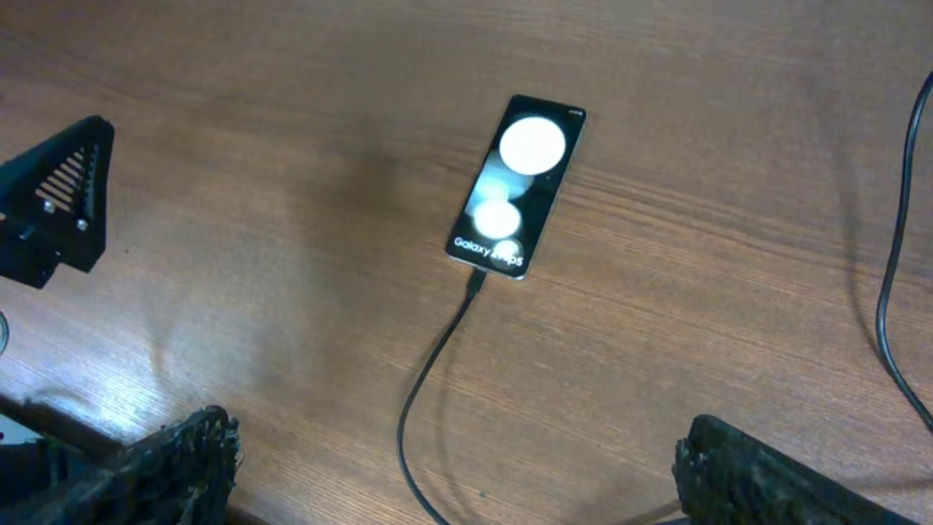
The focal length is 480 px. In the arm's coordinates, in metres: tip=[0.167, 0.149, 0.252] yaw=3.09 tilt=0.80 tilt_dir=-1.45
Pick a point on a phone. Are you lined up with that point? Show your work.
Phone: pixel (497, 231)
Going straight down, the gripper lands at: (530, 436)
Error right in the image ≈ -0.019 m
Error up in the image ≈ 0.162 m
Image right, in the arm's axes = (cos(yaw), sin(yaw)) = (cos(3.09), sin(3.09)) = (-0.999, 0.052)
Image up, in the arm's axes = (-sin(yaw), cos(yaw)) = (-0.052, -0.999)
Move = error right × image right + error up × image up = -0.019 × (-0.999, 0.052) + 0.162 × (-0.052, -0.999) = (0.011, -0.163) m
Target = tip + move = (0.167, 0.149) + (0.011, -0.163) = (0.178, -0.014) m
Distance to move = √(0.011² + (-0.163)²) = 0.163 m
Lined up (within 0.02 m)? 0.163 ≥ 0.02, so no
